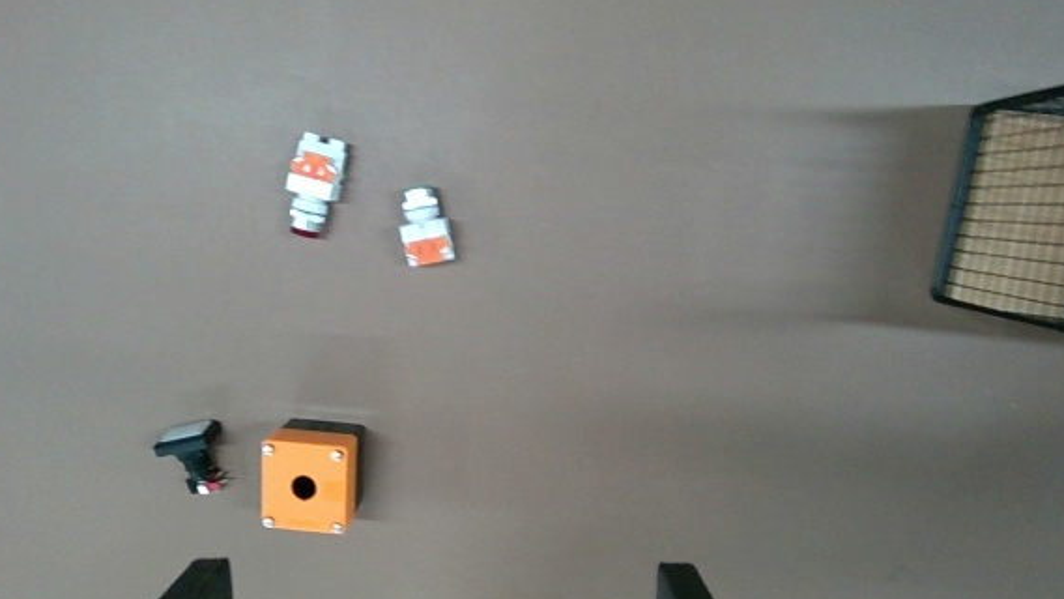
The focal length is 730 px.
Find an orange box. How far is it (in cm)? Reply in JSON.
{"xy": [307, 457], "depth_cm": 59.4}
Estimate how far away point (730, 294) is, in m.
0.606
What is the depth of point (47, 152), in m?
0.626
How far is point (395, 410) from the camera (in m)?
0.644
